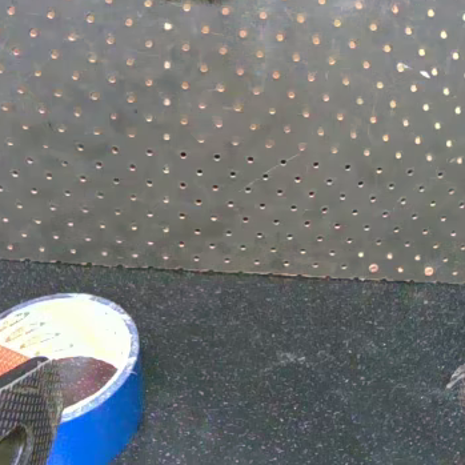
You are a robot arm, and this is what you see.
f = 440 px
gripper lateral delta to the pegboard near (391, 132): right by 8.9 centimeters
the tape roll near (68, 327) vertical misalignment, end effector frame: down by 10.1 centimeters
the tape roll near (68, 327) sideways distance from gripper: left by 11.9 centimeters
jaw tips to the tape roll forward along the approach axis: 12.7 centimeters
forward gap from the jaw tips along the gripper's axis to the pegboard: 24.2 centimeters
